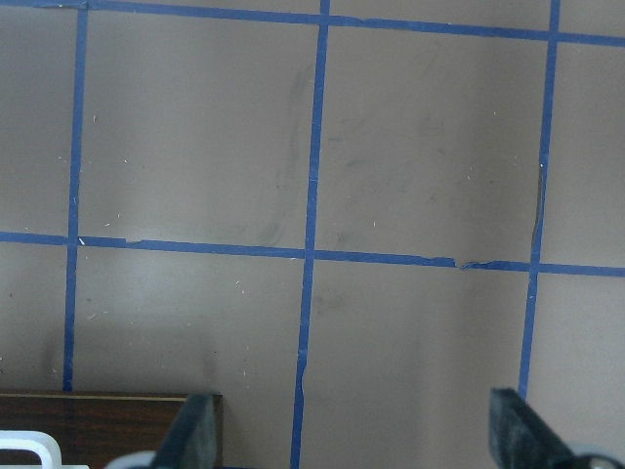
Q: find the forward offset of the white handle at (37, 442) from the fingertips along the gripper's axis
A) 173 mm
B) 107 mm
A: A)
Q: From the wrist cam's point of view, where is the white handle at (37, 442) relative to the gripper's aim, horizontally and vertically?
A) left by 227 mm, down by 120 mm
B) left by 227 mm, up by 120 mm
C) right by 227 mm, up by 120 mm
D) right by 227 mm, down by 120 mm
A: A)
